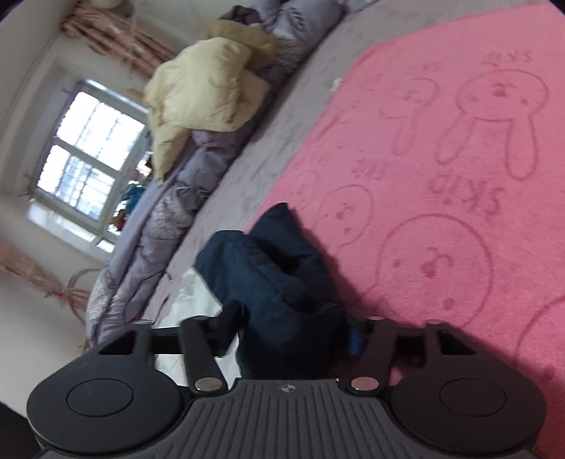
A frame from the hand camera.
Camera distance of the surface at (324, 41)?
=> Somewhere near 66.1 centimetres.
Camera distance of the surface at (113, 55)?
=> Somewhere near 151.3 centimetres.
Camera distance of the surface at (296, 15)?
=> Somewhere near 63.1 centimetres.
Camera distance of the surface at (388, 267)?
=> Somewhere near 14.1 centimetres.
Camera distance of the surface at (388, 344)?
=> Somewhere near 7.2 centimetres.
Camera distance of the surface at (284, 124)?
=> Somewhere near 51.9 centimetres.
